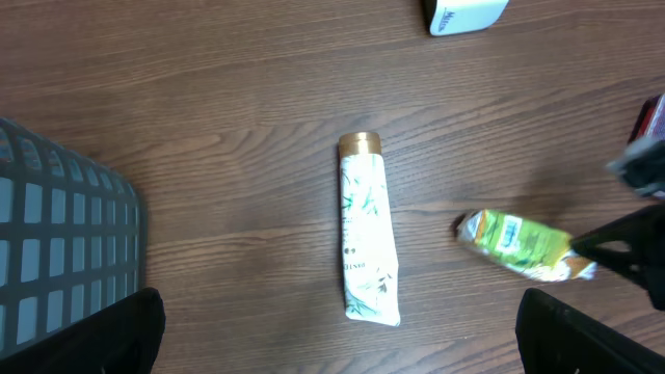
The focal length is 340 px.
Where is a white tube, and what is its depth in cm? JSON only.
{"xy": [368, 240], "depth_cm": 35.5}
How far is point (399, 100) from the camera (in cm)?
42.2
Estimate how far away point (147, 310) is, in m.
0.089
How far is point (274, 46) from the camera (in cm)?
42.7
